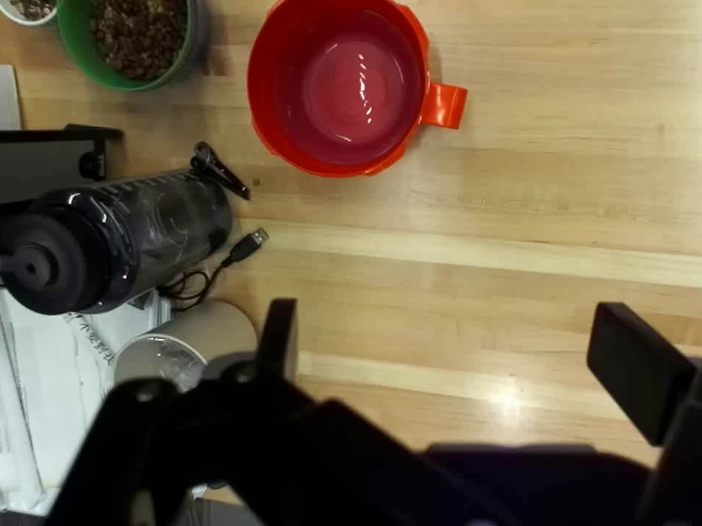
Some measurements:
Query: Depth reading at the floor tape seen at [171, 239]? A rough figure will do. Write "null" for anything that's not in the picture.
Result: null
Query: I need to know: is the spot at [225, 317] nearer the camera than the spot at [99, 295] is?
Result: No.
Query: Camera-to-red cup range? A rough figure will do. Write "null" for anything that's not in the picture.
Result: Around 391 mm.
